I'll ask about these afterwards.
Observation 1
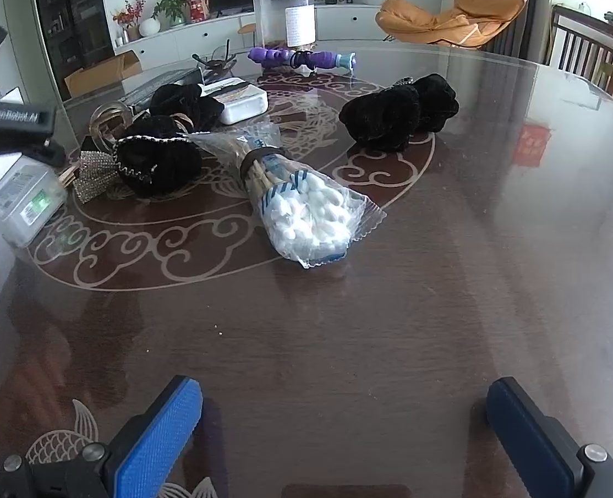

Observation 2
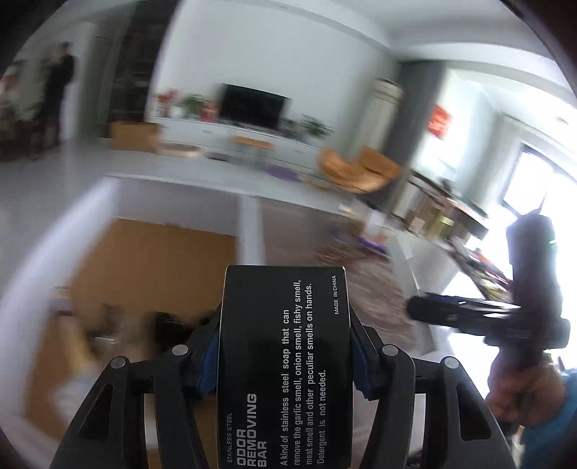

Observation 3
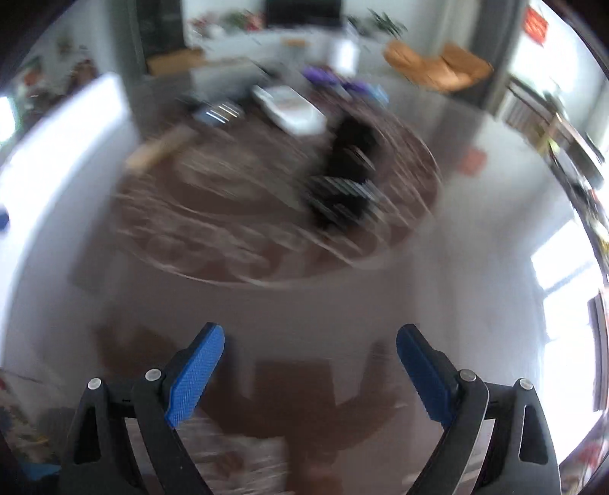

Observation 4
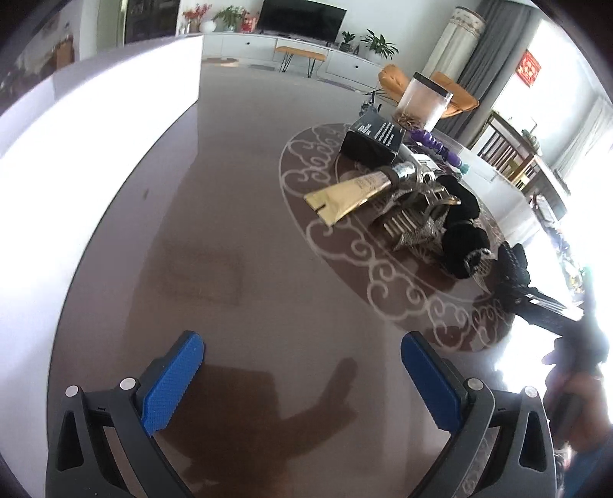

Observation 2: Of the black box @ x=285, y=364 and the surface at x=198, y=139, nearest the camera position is the black box @ x=285, y=364.
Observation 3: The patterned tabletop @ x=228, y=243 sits 0.160 metres from the camera.
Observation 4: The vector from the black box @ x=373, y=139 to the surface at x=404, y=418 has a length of 0.269 metres.
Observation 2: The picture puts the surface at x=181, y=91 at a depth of 2.427 metres.
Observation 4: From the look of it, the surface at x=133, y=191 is 0.162 metres from the camera.
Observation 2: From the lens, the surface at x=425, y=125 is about 2.172 metres away.
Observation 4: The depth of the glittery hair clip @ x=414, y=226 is 0.195 metres.
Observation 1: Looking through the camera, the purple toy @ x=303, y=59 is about 0.375 metres away.
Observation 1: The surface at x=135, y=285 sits 0.164 metres from the camera.
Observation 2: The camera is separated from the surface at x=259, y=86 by 2.576 metres.
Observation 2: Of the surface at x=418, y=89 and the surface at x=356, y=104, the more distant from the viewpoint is the surface at x=356, y=104.
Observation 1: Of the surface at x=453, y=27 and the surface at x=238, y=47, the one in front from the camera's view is the surface at x=453, y=27.
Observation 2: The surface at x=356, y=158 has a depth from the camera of 2.853 metres.
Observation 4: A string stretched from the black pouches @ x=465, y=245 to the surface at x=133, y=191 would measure 0.307 metres.
